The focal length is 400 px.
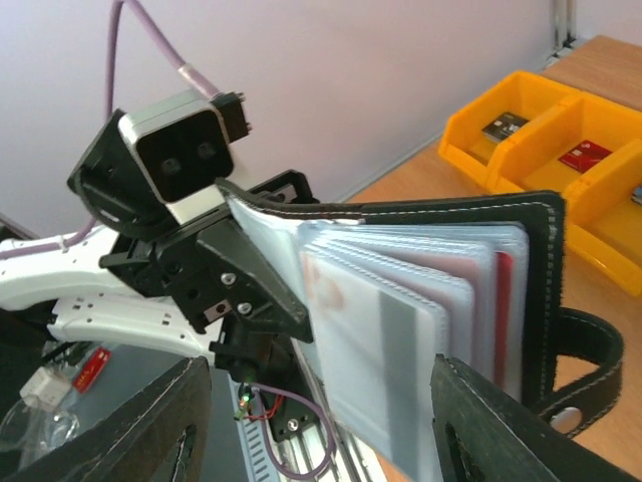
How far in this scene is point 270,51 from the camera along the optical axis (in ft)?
1.996

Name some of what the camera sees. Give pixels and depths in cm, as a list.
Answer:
- whitish credit card [346, 331]: 13.7 cm
- red credit card [504, 287]: 11.4 cm
- open card holder [542, 261]: 11.7 cm

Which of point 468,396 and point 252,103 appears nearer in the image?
point 468,396

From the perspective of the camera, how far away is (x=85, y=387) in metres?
0.774

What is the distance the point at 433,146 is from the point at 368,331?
0.673 m

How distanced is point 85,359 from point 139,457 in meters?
0.918

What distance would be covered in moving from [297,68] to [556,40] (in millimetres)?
535

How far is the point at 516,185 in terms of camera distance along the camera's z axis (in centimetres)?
59.9

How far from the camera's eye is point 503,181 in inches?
22.32

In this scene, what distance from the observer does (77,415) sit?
2.436 ft

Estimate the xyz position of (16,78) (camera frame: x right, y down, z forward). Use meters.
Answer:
(-0.405, -0.214, 0.524)

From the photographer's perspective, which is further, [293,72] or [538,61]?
[538,61]

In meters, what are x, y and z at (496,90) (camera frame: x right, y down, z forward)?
(0.292, -0.242, 0.644)

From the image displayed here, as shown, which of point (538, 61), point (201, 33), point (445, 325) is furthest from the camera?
point (538, 61)

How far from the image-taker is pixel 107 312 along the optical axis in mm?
467

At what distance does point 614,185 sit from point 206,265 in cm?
51.2

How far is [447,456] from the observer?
83mm

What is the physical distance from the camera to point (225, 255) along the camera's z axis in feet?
0.620
